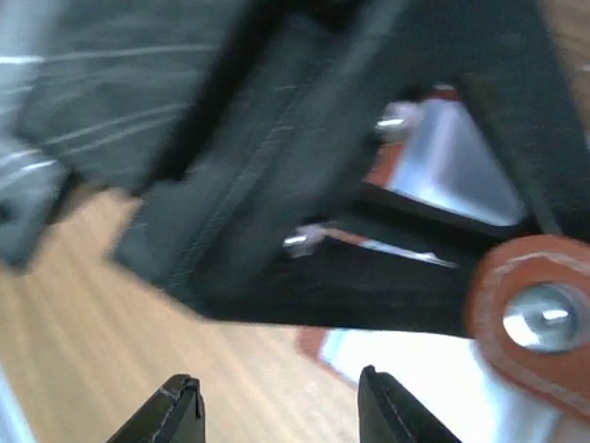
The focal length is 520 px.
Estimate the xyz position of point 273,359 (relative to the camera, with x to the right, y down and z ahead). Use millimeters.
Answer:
(-8, 52, 195)

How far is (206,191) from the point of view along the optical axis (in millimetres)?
67

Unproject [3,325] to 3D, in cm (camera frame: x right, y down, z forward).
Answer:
(-16.7, 5.9, 28.6)

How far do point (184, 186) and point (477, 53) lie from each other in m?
0.040

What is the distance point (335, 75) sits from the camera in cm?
6.1

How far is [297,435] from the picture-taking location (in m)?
0.185

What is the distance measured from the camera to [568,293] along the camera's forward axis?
0.068 m

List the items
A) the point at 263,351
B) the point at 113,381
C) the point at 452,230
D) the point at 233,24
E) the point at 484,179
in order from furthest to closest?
1. the point at 113,381
2. the point at 263,351
3. the point at 484,179
4. the point at 452,230
5. the point at 233,24

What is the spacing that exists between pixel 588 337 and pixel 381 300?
29mm

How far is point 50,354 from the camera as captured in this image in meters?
0.261

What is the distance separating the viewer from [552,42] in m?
0.063

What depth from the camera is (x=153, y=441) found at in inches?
2.66

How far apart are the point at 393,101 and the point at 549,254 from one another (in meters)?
0.030

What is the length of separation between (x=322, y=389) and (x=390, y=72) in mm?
144

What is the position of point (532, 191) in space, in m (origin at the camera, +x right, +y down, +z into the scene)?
(0.034, -0.004, 0.075)

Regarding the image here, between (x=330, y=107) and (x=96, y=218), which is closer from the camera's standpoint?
(x=330, y=107)

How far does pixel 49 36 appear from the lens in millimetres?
49

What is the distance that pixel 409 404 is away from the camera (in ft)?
0.255

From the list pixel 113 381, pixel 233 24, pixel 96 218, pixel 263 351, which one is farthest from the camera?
pixel 96 218

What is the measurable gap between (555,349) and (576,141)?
28 millimetres

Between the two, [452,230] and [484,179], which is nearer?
[452,230]

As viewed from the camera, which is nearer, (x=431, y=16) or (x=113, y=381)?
(x=431, y=16)
